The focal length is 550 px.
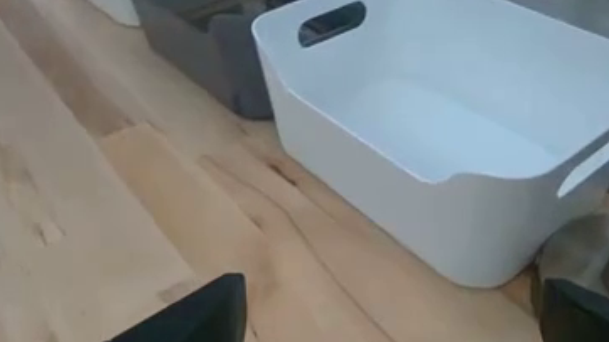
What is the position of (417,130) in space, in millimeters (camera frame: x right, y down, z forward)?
(77, -27, 369)

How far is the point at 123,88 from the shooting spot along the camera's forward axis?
438 millimetres

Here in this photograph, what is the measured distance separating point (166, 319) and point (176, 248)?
0.225 metres

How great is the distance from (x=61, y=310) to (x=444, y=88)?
0.279 m

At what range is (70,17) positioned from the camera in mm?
545

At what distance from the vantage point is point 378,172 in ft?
0.895

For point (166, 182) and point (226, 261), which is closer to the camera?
point (226, 261)

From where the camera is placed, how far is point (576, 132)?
0.315m

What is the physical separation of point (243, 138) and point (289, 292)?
135mm

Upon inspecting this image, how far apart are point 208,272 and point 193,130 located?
132mm

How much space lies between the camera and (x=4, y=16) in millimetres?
556

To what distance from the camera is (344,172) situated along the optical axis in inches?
11.95

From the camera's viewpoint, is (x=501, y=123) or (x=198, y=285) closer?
(x=198, y=285)

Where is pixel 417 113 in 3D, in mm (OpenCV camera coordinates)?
(79, -40, 382)

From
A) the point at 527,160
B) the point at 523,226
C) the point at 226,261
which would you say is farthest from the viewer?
the point at 527,160

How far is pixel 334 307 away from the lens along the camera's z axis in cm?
26.5

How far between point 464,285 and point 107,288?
18.2 centimetres

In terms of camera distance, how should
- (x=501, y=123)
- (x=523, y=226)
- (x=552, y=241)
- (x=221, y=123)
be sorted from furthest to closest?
(x=221, y=123)
(x=501, y=123)
(x=552, y=241)
(x=523, y=226)

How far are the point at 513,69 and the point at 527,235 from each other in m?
0.134

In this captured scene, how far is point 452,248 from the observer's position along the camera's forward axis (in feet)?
0.835

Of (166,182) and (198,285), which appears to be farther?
(166,182)

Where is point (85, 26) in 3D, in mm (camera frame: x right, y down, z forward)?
(-201, -133, 530)

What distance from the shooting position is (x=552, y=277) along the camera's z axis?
0.247 metres
